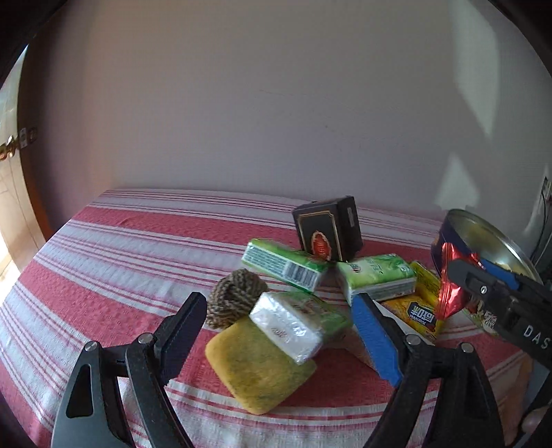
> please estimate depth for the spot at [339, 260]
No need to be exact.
21cm
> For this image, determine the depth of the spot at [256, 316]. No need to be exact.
13cm
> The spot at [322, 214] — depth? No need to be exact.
20cm
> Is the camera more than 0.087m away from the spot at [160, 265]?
yes
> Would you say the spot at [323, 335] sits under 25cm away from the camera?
yes
